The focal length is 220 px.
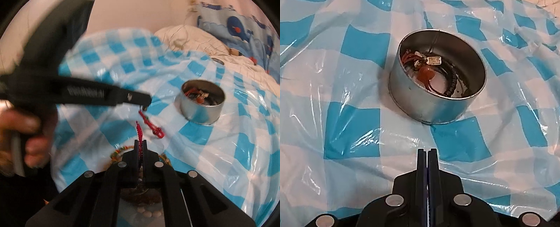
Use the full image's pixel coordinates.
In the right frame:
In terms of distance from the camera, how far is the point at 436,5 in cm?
37.4

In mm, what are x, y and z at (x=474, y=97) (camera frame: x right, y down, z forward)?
(52, -15, 209)

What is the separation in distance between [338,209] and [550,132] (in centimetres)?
27.7

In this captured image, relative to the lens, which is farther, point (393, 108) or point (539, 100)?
point (539, 100)

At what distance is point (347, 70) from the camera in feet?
0.703

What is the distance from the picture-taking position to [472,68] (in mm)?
254

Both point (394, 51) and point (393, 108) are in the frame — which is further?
point (394, 51)

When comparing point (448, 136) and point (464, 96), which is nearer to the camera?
point (448, 136)

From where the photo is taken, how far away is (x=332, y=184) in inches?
6.35

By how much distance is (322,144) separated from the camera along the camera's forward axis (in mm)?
179

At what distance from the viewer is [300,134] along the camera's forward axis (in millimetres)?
172

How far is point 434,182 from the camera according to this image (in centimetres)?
9.6

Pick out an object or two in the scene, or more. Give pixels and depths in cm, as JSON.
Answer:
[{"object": "round metal tin", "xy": [438, 76], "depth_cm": 26.5}, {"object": "blue checked plastic sheet", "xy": [280, 81], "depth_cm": 18.0}]

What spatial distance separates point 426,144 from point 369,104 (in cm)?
6.8

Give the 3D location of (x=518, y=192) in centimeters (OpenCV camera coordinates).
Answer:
(9.5, 7.9, 19.2)

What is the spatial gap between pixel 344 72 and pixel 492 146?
17.2cm

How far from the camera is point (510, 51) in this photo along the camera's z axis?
1.235ft

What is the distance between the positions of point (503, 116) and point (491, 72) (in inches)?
2.89
